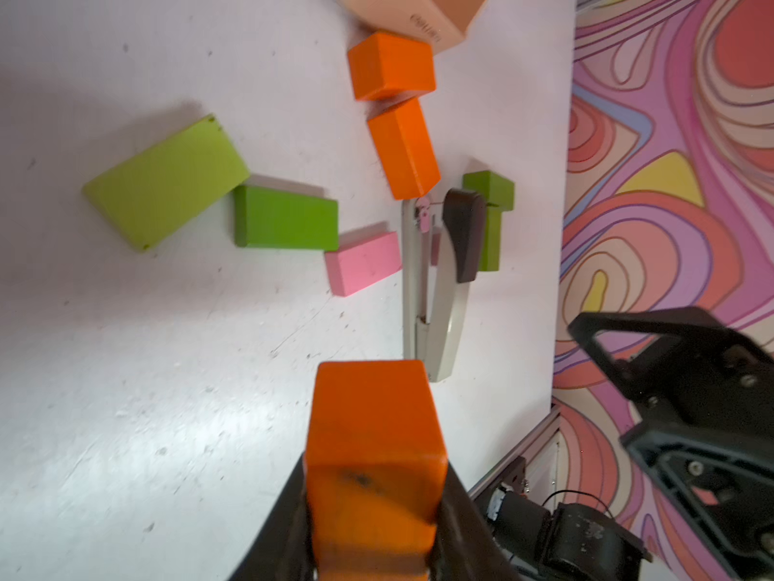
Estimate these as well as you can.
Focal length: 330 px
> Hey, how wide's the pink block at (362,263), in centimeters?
My estimate is 2.8 centimeters.
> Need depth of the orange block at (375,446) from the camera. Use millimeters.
About 69 millimeters.
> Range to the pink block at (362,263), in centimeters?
Close to 21.9 centimeters.
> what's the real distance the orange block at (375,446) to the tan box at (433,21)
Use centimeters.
Estimated: 24.4 centimeters.
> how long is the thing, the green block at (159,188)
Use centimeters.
My estimate is 5.9 centimeters.
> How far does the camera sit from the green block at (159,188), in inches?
The camera is 5.3 inches from the green block at (159,188).
